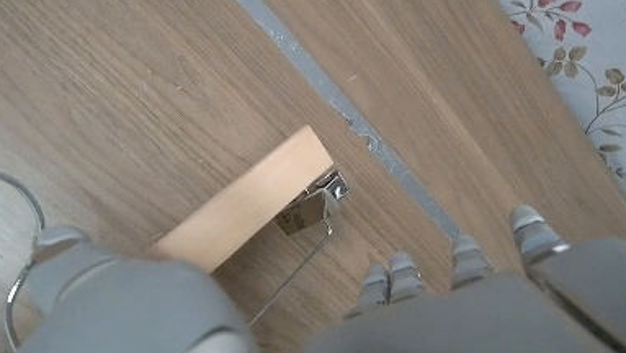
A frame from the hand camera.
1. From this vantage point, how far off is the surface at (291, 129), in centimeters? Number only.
31.5
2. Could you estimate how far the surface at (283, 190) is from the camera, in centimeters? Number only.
21.3
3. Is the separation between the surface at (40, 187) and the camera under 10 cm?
Nope.
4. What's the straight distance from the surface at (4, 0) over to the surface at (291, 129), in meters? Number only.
0.203
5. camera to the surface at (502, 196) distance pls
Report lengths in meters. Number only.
0.416
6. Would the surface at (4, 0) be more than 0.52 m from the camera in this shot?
Nope.
